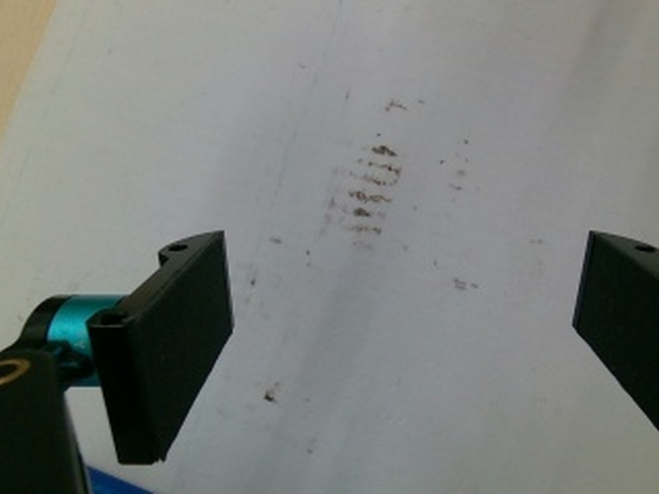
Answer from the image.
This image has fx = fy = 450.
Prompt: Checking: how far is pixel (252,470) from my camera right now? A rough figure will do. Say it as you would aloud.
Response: Twenty-nine centimetres

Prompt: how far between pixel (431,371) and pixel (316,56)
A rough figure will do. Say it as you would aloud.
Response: Twenty-three centimetres

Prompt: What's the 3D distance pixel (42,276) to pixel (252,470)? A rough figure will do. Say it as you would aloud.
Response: Nineteen centimetres

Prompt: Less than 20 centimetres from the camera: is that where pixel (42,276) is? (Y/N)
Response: N

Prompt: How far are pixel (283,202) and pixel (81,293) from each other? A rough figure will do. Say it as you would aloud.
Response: Fifteen centimetres

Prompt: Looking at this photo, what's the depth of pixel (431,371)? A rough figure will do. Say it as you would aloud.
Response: Twenty-eight centimetres

